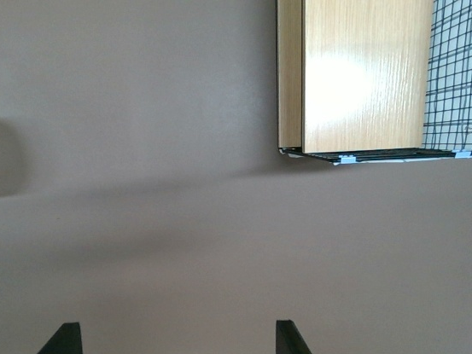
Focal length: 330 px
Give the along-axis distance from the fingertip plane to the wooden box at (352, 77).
about 276 millimetres
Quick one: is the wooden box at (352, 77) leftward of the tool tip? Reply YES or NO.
NO
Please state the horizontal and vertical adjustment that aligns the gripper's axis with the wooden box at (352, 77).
right 195 millimetres, then up 179 millimetres
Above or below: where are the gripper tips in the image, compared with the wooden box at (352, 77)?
below
